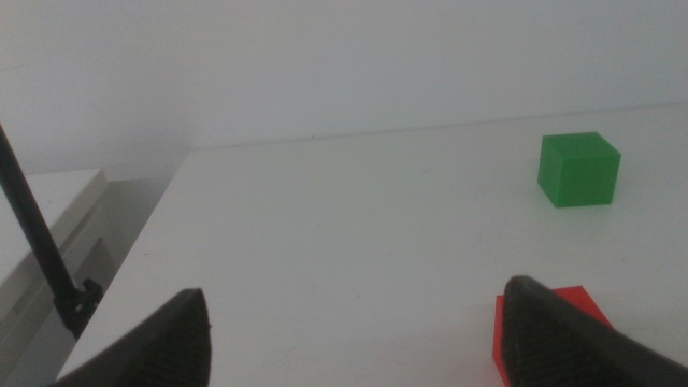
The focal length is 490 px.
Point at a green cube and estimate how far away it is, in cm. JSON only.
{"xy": [579, 170], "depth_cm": 43.5}
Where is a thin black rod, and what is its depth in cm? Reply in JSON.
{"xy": [44, 247], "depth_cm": 43.2}
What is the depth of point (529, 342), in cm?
10.2
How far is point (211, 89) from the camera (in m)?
0.606
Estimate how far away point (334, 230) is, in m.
0.456
